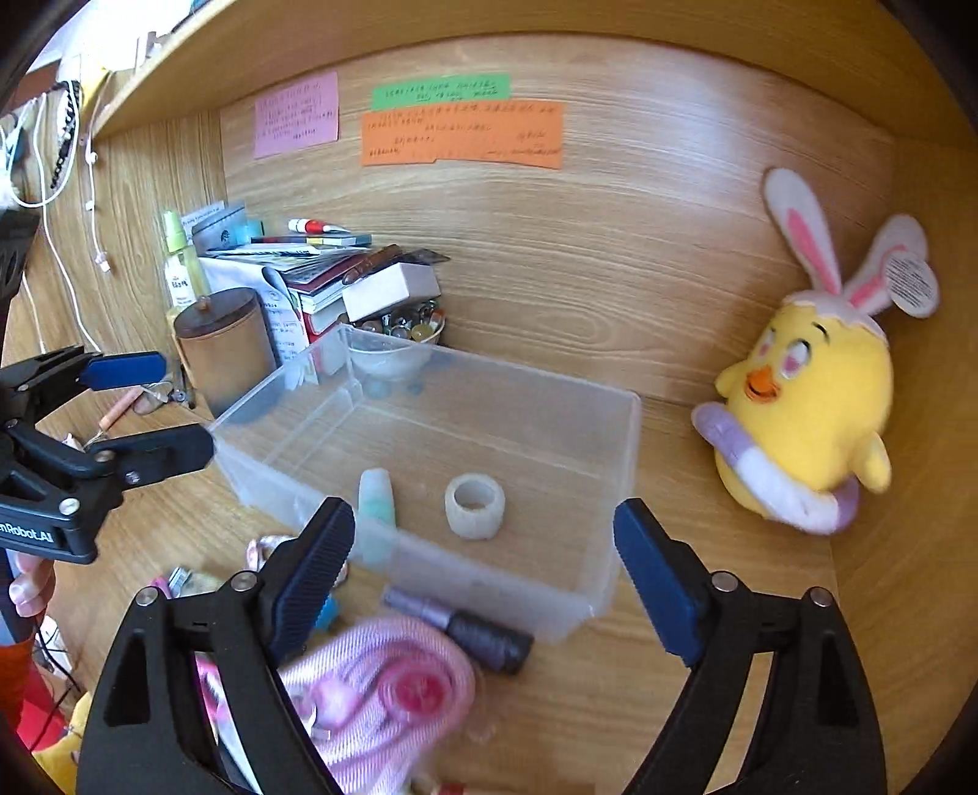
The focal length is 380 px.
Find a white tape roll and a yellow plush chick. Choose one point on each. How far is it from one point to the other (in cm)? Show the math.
White tape roll: pixel (474, 498), depth ≈ 24.8 cm
Yellow plush chick: pixel (799, 423), depth ≈ 17.8 cm
Difference in the image plane ≈ 21.5 cm
Depth difference = 24.8 - 17.8 = 7.0 cm
Distance = sqrt(difference in the image plane^2 + depth difference^2) = sqrt(21.5^2 + 7.0^2) = 22.6 cm
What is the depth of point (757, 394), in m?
0.22
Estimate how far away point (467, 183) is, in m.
0.31
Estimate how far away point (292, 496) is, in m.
0.19
